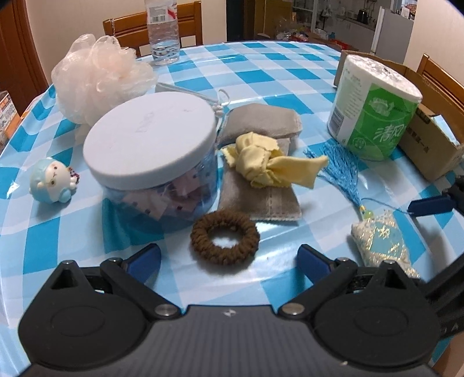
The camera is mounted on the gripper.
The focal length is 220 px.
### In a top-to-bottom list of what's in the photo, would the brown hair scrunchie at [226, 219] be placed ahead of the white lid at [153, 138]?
No.

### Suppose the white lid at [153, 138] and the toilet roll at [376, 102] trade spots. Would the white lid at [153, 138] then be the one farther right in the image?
Yes.

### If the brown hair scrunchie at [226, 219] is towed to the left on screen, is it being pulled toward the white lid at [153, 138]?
Yes.

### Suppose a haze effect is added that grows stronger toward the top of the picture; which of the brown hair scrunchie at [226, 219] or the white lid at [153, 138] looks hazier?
The white lid.

